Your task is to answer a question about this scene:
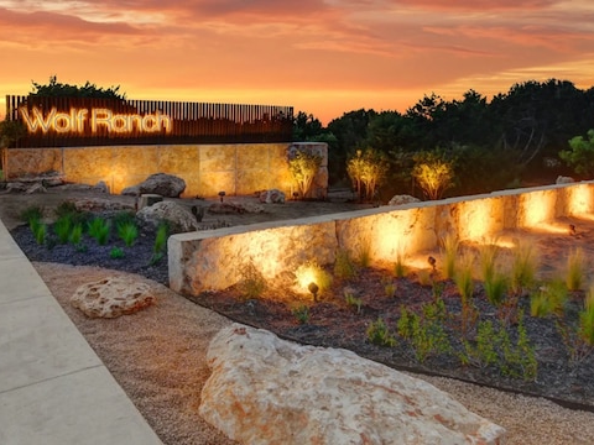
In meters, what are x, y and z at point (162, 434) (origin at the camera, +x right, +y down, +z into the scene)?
(-0.88, 1.39, 3.59)

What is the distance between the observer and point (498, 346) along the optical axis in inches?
218

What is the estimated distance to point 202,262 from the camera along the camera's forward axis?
670 centimetres

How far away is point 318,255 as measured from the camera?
800cm

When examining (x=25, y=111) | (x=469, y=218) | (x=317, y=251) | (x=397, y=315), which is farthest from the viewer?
(x=25, y=111)

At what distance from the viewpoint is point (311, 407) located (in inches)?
135

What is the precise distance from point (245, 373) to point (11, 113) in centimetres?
1598

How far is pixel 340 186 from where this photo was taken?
35313mm

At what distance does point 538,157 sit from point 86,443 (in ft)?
158

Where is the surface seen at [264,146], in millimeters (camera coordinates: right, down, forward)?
(-1350, -3112, 22726)

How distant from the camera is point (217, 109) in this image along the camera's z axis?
71.0 ft

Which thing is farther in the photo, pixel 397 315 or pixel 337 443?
pixel 397 315

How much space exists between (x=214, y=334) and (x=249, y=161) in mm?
17268

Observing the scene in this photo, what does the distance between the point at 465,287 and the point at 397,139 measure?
20.4 metres

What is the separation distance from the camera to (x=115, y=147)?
61.6 feet

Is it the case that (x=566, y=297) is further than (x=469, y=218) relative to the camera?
No

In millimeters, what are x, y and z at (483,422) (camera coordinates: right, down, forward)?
(1122, 1208, 3436)

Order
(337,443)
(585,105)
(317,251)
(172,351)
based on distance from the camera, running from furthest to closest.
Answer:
1. (585,105)
2. (317,251)
3. (172,351)
4. (337,443)

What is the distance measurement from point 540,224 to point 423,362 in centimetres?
939

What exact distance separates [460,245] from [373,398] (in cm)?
772

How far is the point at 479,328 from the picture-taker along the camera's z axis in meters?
5.97

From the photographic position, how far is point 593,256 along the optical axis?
10310 millimetres

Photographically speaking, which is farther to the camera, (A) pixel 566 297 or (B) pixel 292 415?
(A) pixel 566 297
